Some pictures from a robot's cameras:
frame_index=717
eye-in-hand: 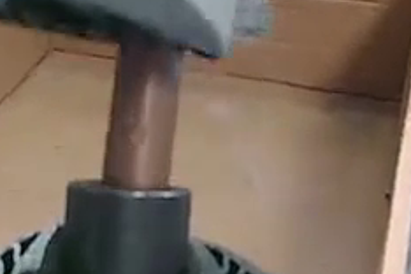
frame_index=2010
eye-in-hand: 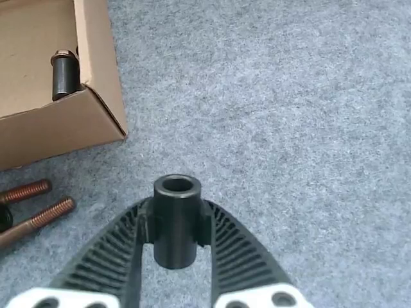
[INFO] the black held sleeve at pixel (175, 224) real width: 1.7 centimeters.
